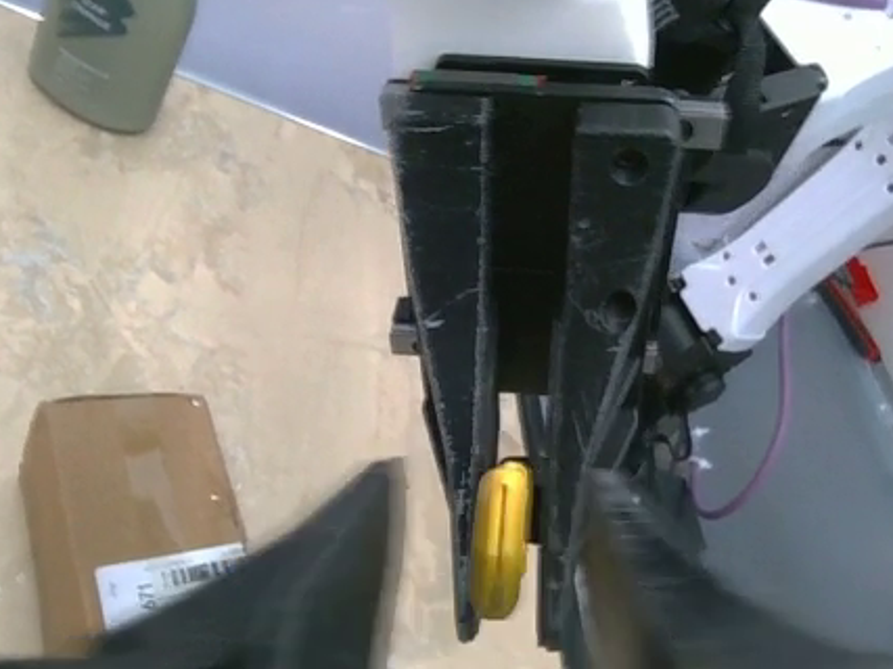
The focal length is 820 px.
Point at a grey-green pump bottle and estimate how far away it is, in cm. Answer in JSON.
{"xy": [118, 5], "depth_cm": 49.4}
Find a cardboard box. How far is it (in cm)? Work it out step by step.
Position in the image: (124, 475)
Edge pixels: (30, 533), (234, 502)
Size in pixels = √((234 - 30)² + (533 - 502)²) = 206 px
Real size ≈ 9.2 cm
Distance from the camera = focal length · real size / size in pixels = 820 · 9.2 / 206 = 36.6 cm
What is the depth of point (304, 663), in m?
0.077
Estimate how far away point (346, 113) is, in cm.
74.3
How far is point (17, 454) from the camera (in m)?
0.408
